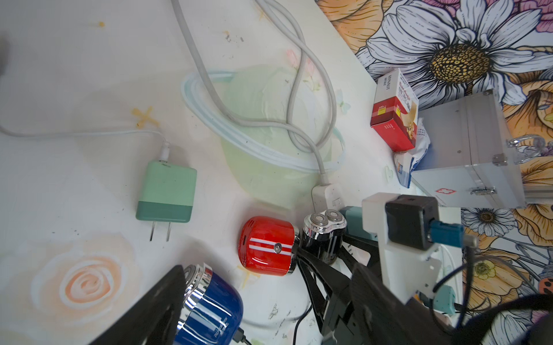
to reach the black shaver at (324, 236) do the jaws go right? Yes
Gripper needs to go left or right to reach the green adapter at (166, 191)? Left
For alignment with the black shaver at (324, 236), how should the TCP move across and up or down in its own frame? Right by 6.2 cm and down by 8.0 cm
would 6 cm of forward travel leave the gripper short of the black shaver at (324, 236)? Yes
